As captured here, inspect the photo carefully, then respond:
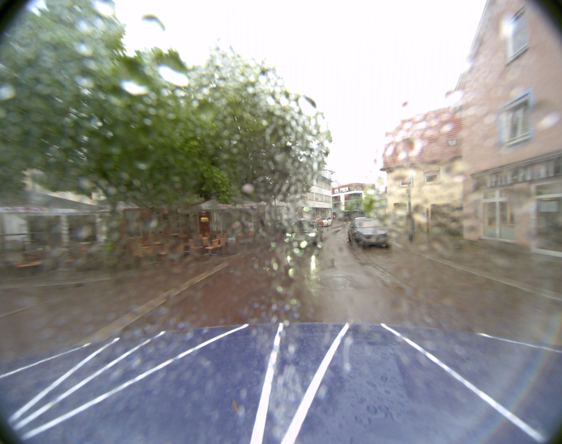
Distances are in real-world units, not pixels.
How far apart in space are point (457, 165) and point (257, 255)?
1766 centimetres

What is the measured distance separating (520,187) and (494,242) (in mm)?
2345

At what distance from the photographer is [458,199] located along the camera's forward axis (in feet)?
52.1

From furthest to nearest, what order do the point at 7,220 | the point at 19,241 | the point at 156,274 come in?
1. the point at 7,220
2. the point at 19,241
3. the point at 156,274

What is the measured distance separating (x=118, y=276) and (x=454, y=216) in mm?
17196

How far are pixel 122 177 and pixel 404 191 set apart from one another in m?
20.1

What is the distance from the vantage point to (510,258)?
7.07 m

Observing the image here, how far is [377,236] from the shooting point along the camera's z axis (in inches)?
366

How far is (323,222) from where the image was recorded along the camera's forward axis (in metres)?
28.5

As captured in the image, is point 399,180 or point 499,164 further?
point 399,180

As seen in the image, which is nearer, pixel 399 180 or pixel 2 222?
pixel 2 222

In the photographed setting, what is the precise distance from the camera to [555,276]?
5408 millimetres

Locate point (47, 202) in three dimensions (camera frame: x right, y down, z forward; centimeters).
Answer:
(-922, -86, 775)

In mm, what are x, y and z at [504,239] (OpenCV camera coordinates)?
(8299, 587, 7382)

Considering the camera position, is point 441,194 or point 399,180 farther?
point 399,180

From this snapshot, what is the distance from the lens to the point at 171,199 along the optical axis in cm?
765

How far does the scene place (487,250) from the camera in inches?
314

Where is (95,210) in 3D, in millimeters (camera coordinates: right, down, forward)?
(-7731, -562, 8173)

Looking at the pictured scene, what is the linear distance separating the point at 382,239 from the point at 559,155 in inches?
215

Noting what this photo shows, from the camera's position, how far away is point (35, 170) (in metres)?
5.75

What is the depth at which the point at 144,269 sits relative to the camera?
7.17 metres

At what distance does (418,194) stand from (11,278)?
2398 centimetres

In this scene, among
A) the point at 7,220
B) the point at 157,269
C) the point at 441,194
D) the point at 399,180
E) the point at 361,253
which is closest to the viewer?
the point at 157,269
